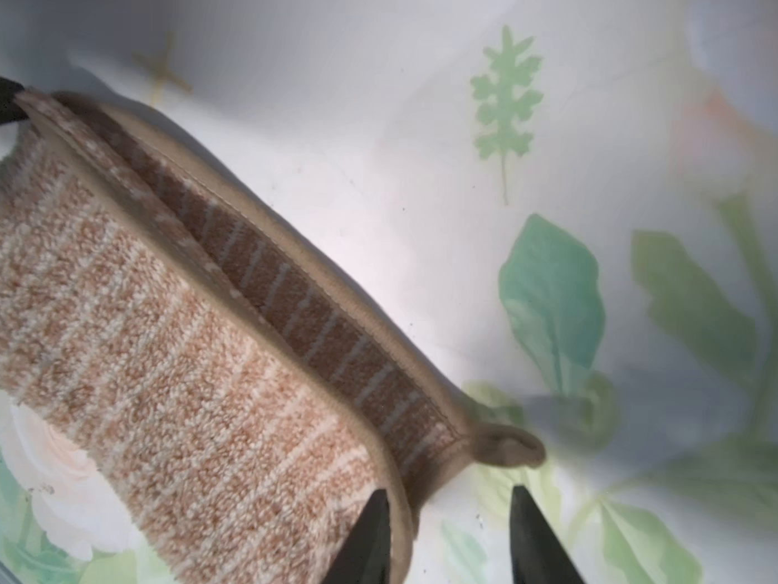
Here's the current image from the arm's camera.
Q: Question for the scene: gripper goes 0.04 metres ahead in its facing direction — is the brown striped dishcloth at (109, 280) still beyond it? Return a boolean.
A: True
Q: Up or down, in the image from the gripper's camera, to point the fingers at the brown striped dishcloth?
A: up
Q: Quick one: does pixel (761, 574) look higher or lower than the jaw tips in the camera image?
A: Lower
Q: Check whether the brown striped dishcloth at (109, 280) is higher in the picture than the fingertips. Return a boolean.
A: True
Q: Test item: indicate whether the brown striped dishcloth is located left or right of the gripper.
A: left
